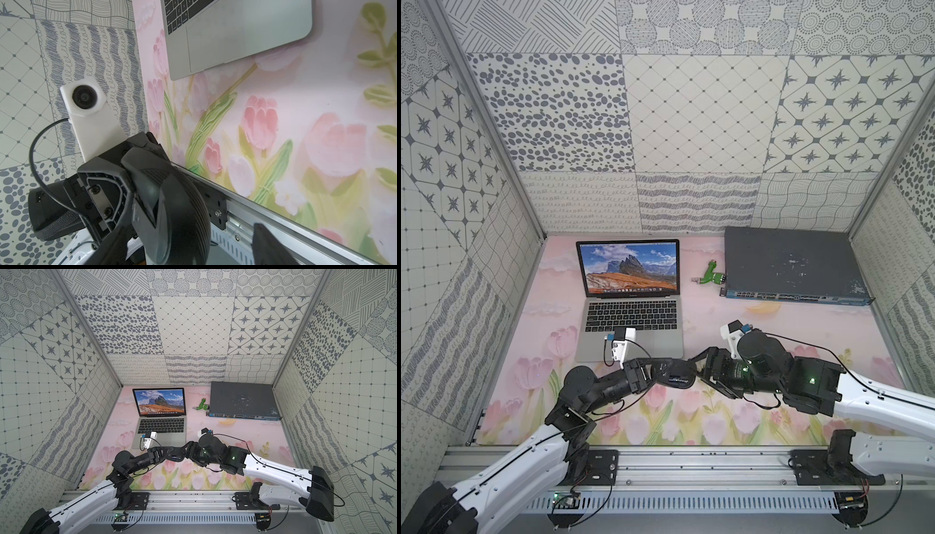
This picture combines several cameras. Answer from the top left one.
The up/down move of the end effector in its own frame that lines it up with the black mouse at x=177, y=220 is 8mm up.
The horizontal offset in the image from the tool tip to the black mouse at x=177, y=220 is 6mm left.
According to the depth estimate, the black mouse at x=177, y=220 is 94mm from the camera.
